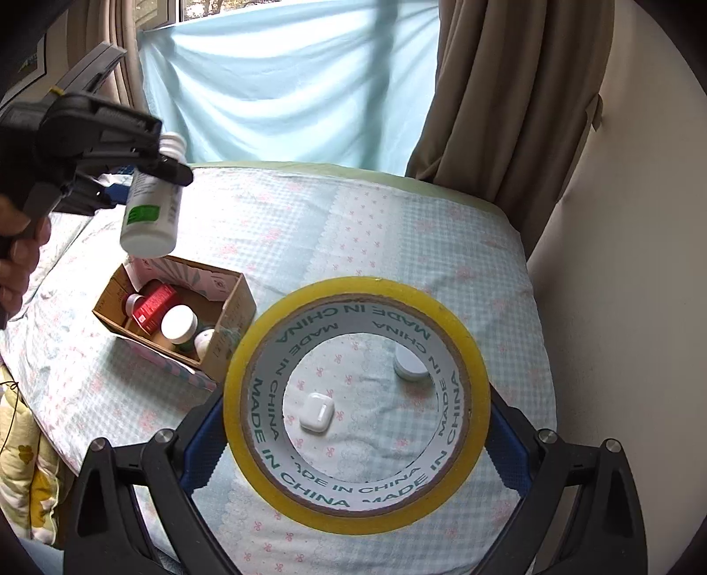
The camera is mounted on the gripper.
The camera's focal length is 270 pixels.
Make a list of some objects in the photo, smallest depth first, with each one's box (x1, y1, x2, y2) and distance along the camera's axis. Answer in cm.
- white round container: [194, 328, 214, 361]; 38.1 cm
- white round container: [161, 305, 198, 345]; 38.9 cm
- white round container: [394, 343, 429, 382]; 39.3 cm
- white round container: [124, 293, 144, 318]; 40.6 cm
- cardboard box: [93, 256, 256, 390]; 46.5 cm

